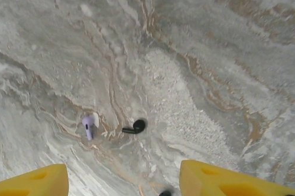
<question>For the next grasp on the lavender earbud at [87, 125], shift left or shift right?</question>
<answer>left</answer>
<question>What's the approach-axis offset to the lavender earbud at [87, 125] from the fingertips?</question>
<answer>19.3 cm</answer>
